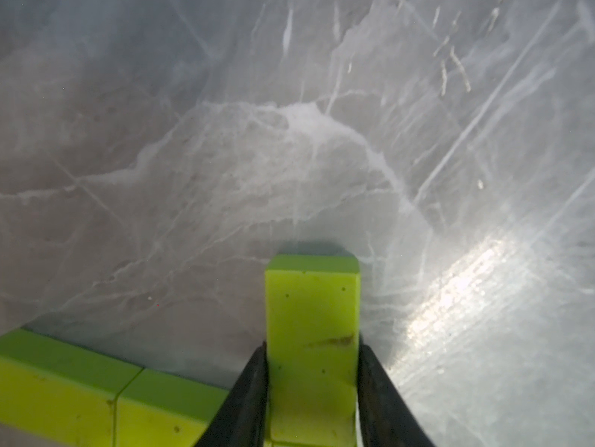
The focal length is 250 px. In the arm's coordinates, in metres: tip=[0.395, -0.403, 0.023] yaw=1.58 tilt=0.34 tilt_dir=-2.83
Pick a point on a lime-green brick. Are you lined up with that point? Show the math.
Lime-green brick: pixel (313, 300)
Going straight down, the gripper lands at: (314, 360)
Error right in the picture ≈ 0.001 m
Error up in the picture ≈ 0.028 m
Picture right, in the arm's axes = (cos(yaw), sin(yaw)) = (cos(1.58), sin(1.58)) = (-0.009, 1.000)
Picture up, in the arm's axes = (-sin(yaw), cos(yaw)) = (-1.000, -0.009)
Move = error right * picture right + error up * picture up = 0.001 * (-0.009, 1.000) + 0.028 * (-1.000, -0.009) = (-0.028, 0.001) m
Goal = tip + move = (0.395, -0.403) + (-0.028, 0.001) = (0.367, -0.402) m
Distance to move = sqrt((-0.028)^2 + 0.001^2) = 0.028 m
Lined up (within 0.02 m)? 0.028 >= 0.02, so no
